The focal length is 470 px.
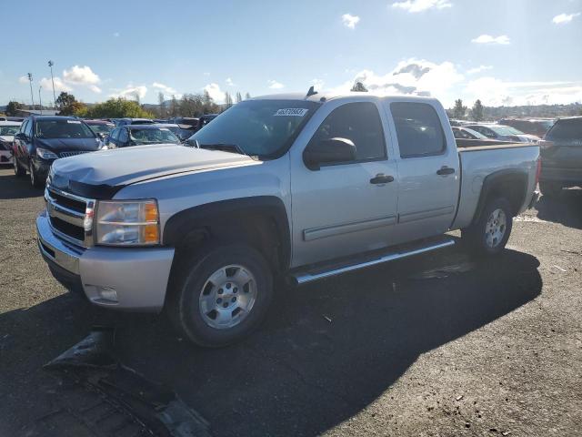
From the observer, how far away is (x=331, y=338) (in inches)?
156

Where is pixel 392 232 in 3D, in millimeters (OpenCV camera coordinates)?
(1029, 143, 4805)

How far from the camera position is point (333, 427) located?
2.84 m

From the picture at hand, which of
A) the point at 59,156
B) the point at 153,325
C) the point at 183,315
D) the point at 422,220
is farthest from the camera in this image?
the point at 59,156

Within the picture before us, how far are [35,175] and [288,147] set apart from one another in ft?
30.7

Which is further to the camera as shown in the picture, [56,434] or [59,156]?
[59,156]

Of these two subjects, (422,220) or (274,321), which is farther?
(422,220)

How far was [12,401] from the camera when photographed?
296cm

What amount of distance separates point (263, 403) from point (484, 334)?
213 centimetres

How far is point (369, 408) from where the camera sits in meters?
3.03

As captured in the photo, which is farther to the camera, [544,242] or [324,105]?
[544,242]

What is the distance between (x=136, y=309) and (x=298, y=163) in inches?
66.9

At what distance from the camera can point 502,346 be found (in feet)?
12.8

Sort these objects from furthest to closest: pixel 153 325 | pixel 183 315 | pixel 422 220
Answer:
pixel 422 220
pixel 153 325
pixel 183 315

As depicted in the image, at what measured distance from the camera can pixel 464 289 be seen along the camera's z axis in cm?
516

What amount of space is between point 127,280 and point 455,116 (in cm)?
5589

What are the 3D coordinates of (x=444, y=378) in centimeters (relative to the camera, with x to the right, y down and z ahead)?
(110, 114, 339)

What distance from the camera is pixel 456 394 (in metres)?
3.21

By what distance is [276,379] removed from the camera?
3338 mm

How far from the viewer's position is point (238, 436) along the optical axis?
108 inches

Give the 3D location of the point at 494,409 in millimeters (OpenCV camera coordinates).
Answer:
(1316, 1234, 3066)

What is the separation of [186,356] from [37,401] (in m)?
1.02

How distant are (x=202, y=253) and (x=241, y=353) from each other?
866 mm
